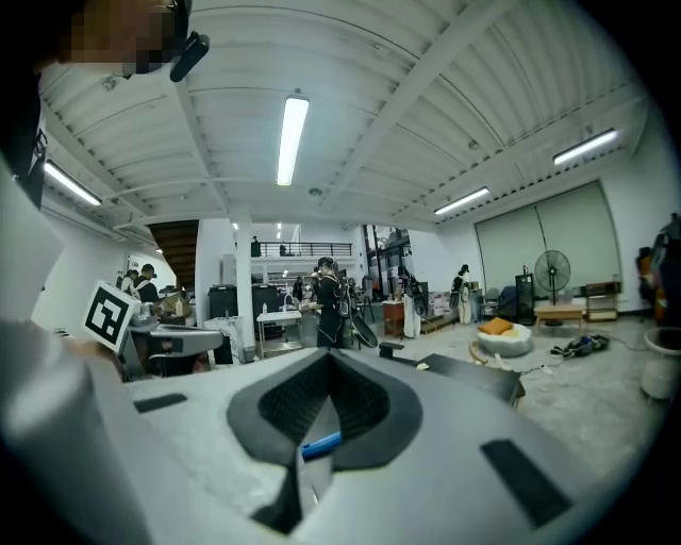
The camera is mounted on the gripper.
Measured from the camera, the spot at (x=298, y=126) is 1.10 meters away.
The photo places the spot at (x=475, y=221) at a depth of 3.44 meters.
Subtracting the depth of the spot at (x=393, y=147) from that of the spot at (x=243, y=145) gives -0.24 meters.
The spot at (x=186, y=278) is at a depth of 3.33 meters.
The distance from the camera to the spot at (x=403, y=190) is 2.72 meters.
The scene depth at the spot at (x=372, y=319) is 3.66 meters.
